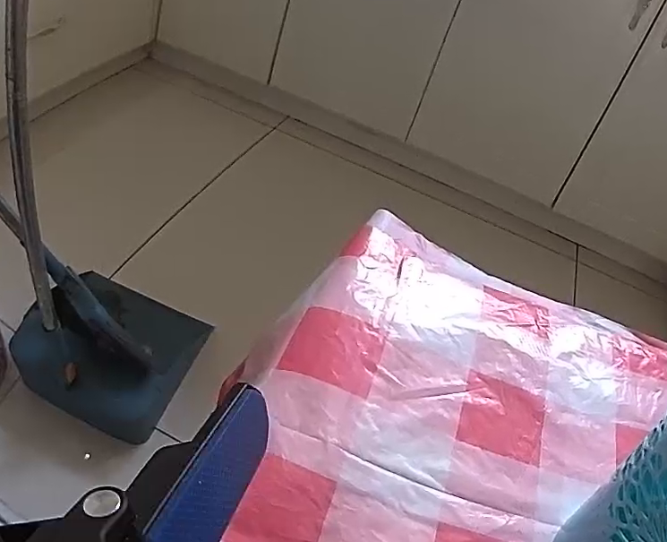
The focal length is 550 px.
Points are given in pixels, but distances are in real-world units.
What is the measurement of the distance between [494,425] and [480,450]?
2.3cm

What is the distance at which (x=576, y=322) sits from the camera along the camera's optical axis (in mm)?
408

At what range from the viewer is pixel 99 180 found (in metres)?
1.051

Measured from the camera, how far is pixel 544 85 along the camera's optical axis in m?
1.033

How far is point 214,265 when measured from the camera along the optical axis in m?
0.972

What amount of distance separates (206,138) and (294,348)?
0.995 meters

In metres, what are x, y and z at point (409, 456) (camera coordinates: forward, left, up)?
(0.296, -0.039, -0.104)

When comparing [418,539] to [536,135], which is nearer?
[418,539]

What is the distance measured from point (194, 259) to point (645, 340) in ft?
2.503

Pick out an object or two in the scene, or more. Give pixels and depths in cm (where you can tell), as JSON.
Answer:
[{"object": "red-checked tablecloth", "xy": [409, 513], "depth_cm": 27.0}, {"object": "long handle", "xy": [19, 27]}]

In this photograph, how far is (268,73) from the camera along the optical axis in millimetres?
1285

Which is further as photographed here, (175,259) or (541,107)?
(541,107)

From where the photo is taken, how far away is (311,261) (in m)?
1.032

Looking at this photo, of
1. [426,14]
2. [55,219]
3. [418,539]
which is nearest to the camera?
[418,539]

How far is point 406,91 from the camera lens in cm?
117.5

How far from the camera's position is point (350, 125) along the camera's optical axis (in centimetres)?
128.5

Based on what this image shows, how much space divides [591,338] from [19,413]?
72.7 centimetres

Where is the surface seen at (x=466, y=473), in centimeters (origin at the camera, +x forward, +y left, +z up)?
(29.4, -7.1, -11.7)
